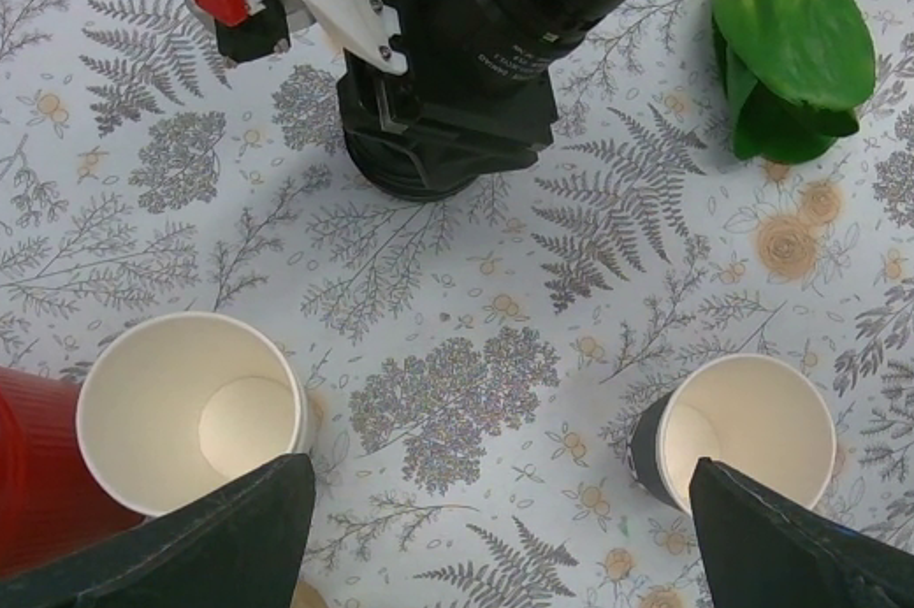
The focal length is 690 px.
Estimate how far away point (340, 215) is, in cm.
42.9
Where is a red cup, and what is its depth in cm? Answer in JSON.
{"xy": [43, 508], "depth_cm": 28.1}
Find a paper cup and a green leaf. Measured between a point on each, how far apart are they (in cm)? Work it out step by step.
Paper cup: at (192, 401), depth ≈ 36.6 cm
Green leaf: at (790, 16), depth ≈ 40.5 cm
Gap across the image ≈ 40.6 cm
Depth gap = 40.5 - 36.6 = 3.9 cm
Straight-line distance = √(gap across the image² + depth gap²) = √(40.6² + 3.9²) = 40.8 cm
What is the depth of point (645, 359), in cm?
44.0
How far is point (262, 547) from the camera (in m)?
0.12
